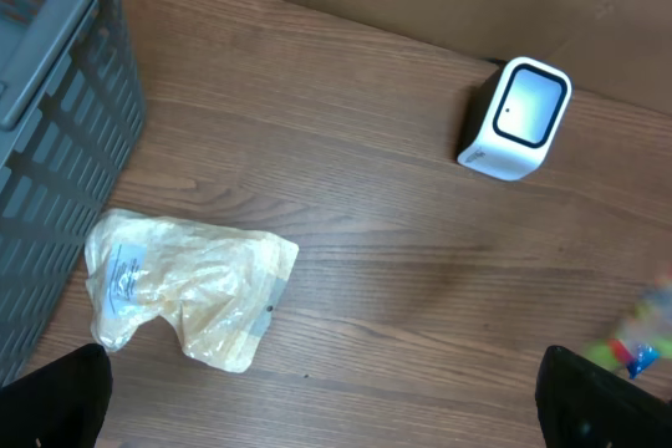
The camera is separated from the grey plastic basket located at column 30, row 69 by 18.5cm.
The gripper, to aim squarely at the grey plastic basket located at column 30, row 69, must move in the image up.
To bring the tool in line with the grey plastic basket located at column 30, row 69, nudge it left.
